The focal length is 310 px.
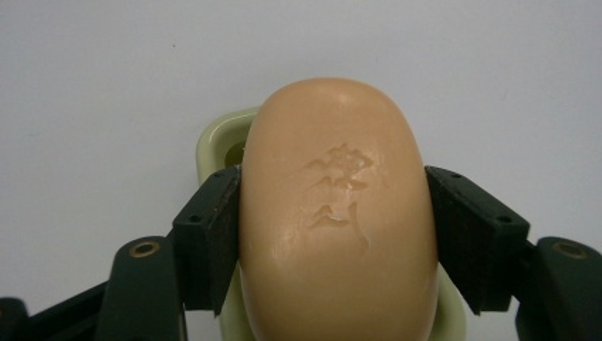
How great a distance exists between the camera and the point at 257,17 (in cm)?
21.7

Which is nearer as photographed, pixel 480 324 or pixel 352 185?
pixel 352 185

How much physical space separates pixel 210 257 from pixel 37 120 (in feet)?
0.61

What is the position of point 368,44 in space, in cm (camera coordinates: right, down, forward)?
(4.5, -8.4, 20.5)

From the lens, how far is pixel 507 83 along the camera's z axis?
0.622ft

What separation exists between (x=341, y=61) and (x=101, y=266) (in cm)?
17.7

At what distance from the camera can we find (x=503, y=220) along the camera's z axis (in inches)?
2.70

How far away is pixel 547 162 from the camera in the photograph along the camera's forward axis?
0.548ft

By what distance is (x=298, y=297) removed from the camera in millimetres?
71

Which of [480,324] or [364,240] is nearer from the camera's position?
[364,240]

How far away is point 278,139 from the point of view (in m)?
0.09

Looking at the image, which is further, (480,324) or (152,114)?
(152,114)

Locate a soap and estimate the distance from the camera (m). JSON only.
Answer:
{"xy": [338, 212], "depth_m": 0.076}

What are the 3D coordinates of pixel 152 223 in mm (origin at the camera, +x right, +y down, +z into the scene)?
(-76, 27, 157)

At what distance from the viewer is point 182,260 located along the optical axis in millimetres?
68

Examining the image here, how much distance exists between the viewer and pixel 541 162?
0.17m

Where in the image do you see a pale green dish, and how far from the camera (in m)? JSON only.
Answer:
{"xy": [219, 135], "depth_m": 0.142}

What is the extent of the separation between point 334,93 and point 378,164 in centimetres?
2.6

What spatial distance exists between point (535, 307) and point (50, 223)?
20.1 centimetres
